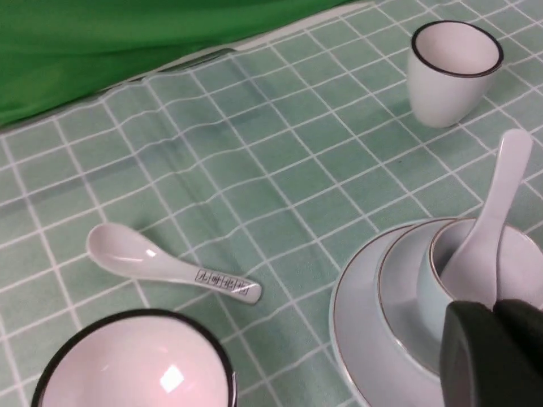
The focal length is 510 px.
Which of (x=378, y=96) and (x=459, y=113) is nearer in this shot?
(x=459, y=113)

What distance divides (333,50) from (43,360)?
15.99 inches

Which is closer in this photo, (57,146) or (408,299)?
(408,299)

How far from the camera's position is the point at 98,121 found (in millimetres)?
488

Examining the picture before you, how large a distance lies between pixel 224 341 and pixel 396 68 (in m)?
0.34

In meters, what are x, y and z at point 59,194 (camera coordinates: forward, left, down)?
(0.439, 0.179, -0.007)

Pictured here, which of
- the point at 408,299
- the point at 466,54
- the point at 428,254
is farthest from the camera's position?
the point at 466,54

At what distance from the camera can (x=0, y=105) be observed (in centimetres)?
48.0

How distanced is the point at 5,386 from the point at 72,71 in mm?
287

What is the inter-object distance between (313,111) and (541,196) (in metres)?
0.22

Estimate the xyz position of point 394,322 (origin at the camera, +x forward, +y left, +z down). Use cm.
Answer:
(32.2, -7.8, 7.6)

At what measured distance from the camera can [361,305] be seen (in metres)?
0.36

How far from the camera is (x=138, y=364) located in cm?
32.5

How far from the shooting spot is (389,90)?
0.52 metres

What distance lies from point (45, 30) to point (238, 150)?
0.643ft

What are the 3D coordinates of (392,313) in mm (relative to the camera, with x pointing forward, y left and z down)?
(326, -78, 71)

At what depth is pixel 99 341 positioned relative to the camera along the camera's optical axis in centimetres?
31.4

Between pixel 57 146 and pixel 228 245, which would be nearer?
pixel 228 245

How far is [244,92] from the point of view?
1.681ft

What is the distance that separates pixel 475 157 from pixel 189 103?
0.27 m

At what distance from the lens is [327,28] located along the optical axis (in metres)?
0.58

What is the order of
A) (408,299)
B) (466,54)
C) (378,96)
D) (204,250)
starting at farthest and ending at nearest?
(378,96), (466,54), (204,250), (408,299)

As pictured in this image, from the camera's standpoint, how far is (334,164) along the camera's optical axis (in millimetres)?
459
